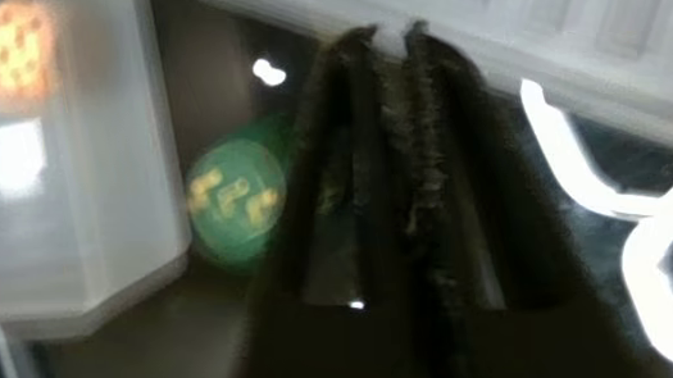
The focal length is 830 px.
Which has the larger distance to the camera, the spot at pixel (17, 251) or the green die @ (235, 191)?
the spot at pixel (17, 251)
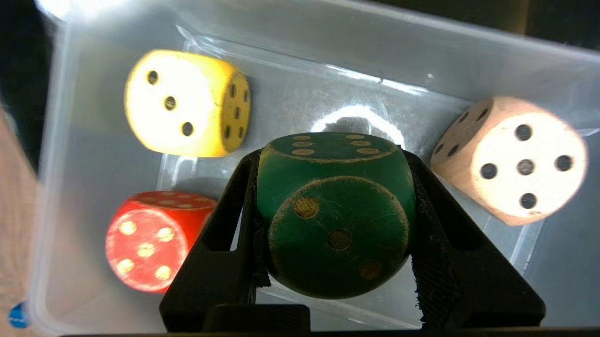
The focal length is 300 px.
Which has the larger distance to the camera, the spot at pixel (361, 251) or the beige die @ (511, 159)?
the beige die @ (511, 159)
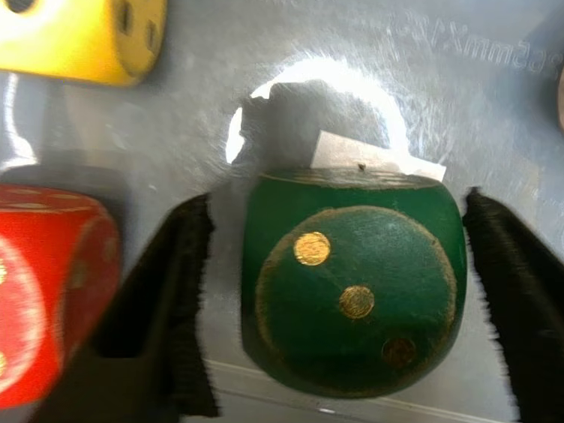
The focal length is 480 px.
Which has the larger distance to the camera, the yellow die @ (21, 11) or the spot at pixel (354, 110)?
the spot at pixel (354, 110)
